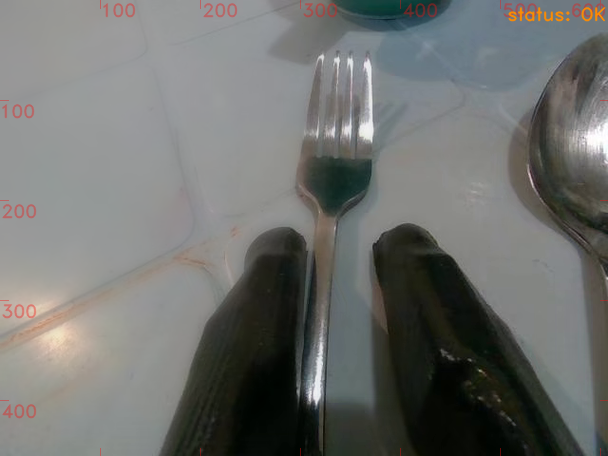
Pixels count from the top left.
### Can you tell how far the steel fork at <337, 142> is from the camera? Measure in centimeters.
12.4 cm

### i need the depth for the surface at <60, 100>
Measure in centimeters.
15.0 cm

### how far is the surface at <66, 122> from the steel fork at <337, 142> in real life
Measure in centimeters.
10.1 cm

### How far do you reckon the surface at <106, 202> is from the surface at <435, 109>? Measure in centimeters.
11.4 cm

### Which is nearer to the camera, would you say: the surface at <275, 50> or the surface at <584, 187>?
the surface at <584, 187>

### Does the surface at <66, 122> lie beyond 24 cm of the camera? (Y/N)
N

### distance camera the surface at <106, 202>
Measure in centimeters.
12.0 cm

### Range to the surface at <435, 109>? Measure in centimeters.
13.5 cm

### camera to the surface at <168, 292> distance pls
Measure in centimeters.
10.2 cm

